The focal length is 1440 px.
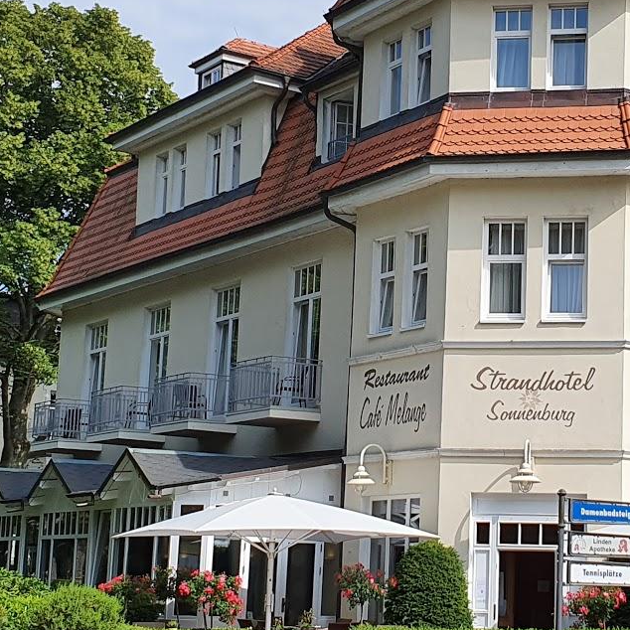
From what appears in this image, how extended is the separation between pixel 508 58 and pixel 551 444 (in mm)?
6040

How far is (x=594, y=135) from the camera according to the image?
21299 mm

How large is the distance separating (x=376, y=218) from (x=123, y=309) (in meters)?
10.8

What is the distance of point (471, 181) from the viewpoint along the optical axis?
21.8 metres

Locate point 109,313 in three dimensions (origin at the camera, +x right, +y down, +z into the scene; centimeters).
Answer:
(-479, -3, 3357)

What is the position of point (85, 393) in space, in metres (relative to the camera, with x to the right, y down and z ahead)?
(-5.39, 1.84, 33.90)

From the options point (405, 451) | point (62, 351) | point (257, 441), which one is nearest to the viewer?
point (405, 451)

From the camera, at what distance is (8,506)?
30278 mm

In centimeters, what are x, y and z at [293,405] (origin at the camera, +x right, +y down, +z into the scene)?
(-38, 159, 2537)

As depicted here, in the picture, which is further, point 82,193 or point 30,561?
point 82,193

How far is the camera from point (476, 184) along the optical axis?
21816 mm

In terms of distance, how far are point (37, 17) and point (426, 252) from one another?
21022 millimetres

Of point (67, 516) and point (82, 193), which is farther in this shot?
point (82, 193)

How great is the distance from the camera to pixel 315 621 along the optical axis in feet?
75.9

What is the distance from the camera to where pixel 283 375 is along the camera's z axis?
1016 inches

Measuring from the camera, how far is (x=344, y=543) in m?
23.2

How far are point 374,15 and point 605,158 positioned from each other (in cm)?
508

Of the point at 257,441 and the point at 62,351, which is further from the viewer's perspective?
the point at 62,351

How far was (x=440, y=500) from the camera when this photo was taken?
2118 cm

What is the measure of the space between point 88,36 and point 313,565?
2149 cm

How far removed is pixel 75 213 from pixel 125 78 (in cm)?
404

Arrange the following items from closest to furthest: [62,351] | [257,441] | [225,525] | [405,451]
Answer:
1. [225,525]
2. [405,451]
3. [257,441]
4. [62,351]

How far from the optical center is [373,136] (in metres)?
23.9
